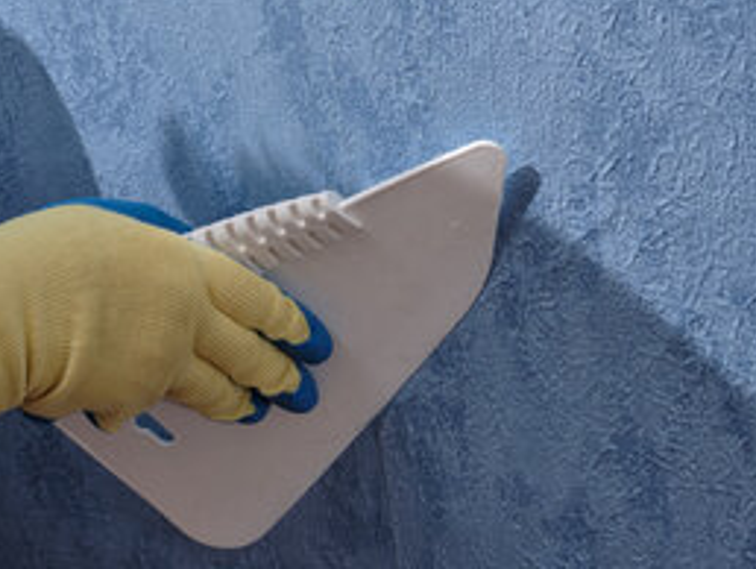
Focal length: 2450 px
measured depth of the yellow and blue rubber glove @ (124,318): 104.7 cm.
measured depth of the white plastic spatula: 111.8 cm.
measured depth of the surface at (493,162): 106.3 cm.
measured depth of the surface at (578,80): 103.9 cm.
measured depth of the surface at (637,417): 107.5 cm.
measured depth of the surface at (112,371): 104.9 cm.
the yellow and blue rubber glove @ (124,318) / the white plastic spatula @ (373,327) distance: 12.9 cm.
